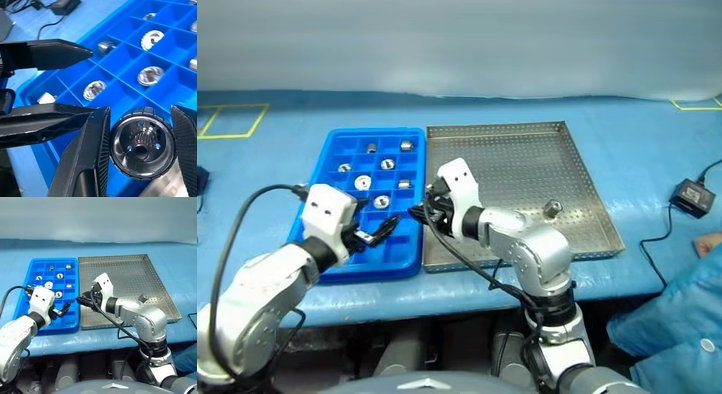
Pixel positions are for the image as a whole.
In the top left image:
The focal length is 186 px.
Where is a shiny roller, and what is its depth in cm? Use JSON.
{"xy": [141, 142], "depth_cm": 9.2}
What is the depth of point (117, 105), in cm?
24.9
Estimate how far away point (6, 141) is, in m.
0.104
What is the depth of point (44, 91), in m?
0.274
